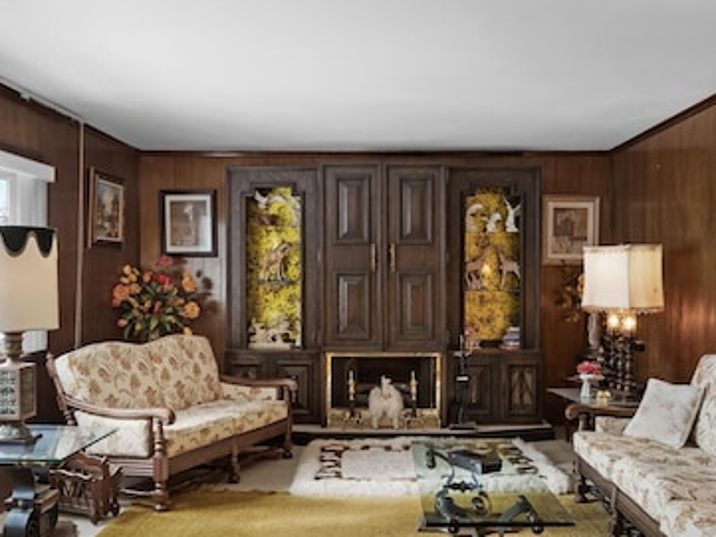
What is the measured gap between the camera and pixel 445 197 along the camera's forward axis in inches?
273

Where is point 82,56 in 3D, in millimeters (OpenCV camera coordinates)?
(-1366, -1047, 4169)

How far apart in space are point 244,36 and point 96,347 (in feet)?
8.38

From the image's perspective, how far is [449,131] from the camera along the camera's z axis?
6.20m

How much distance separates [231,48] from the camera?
401 centimetres

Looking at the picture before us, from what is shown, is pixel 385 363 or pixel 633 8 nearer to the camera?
pixel 633 8

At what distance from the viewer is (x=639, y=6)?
340cm

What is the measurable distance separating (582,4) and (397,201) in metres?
3.63

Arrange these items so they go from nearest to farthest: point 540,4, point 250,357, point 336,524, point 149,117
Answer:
point 540,4, point 336,524, point 149,117, point 250,357

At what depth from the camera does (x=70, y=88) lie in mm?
4856

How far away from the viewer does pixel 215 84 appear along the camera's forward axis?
471 cm

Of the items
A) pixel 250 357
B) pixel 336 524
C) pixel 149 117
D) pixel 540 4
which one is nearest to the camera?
pixel 540 4

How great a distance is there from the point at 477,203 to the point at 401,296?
42.7 inches

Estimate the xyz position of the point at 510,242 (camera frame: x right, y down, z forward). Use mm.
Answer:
(1337, -221, 7212)

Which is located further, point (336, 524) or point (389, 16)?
point (336, 524)

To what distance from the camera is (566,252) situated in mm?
7103

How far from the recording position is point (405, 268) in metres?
6.90

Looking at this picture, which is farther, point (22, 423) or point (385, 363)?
point (385, 363)

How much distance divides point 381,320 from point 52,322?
11.3ft

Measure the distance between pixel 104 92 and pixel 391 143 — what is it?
8.23 feet

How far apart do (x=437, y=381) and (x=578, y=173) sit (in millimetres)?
2172

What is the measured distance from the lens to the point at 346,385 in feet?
23.5

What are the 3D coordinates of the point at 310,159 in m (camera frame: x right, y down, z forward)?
(-0.41, -0.93, 7.13)
